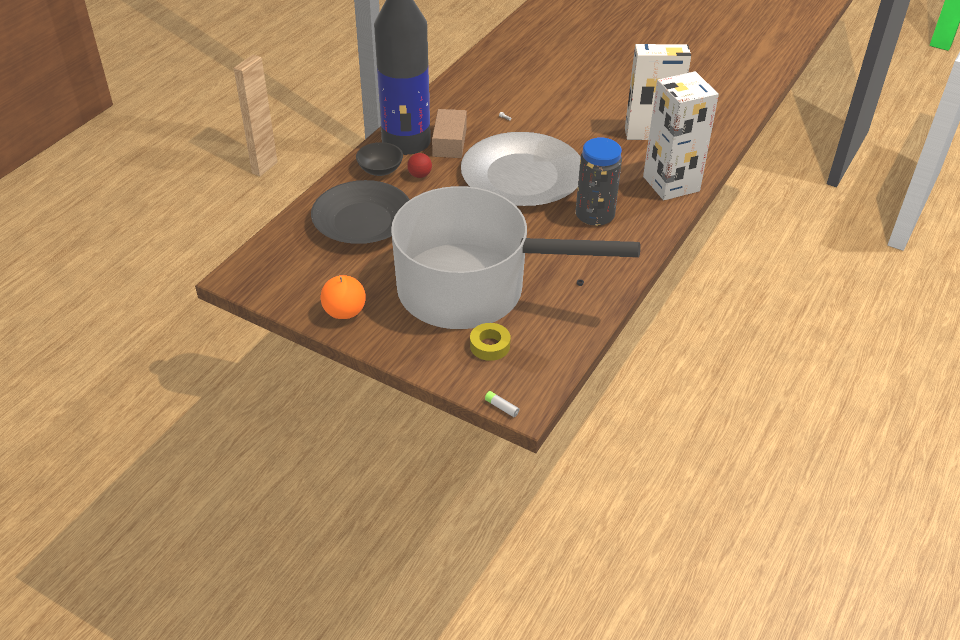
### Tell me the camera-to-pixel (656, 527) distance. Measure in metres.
I'd estimate 2.25 m.

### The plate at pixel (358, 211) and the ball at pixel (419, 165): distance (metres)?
About 0.14 m.

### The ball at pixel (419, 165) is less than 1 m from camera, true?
Nope.

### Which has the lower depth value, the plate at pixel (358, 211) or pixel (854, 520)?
The nearer one is the plate at pixel (358, 211).

